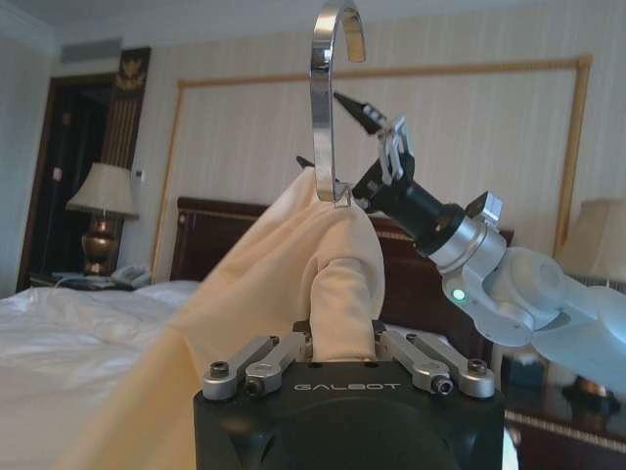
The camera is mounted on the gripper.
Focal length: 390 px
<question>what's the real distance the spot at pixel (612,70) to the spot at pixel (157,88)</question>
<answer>2.67 m</answer>
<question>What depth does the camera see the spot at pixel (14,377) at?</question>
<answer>0.87 m</answer>
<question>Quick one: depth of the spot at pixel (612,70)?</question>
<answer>1.65 m</answer>
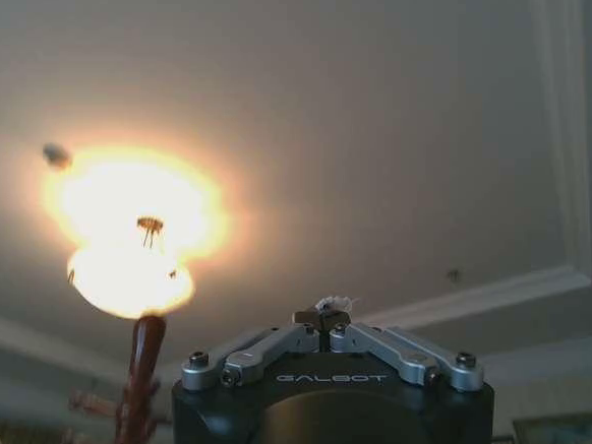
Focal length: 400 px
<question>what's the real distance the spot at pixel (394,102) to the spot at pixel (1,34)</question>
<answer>1.41 m</answer>
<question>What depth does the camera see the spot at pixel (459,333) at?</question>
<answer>2.95 m</answer>
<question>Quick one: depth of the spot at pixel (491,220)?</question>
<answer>2.13 m</answer>
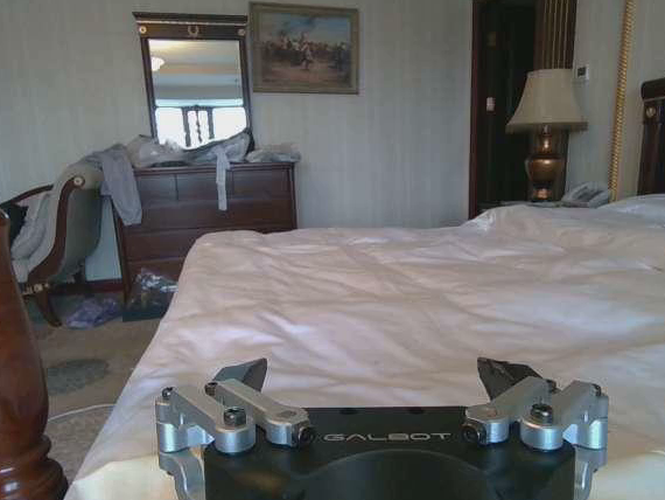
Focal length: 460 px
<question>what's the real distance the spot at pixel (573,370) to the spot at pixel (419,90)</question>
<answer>3.49 m</answer>
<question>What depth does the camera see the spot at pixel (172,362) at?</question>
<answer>0.63 m</answer>
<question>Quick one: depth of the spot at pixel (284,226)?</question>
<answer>3.18 m</answer>
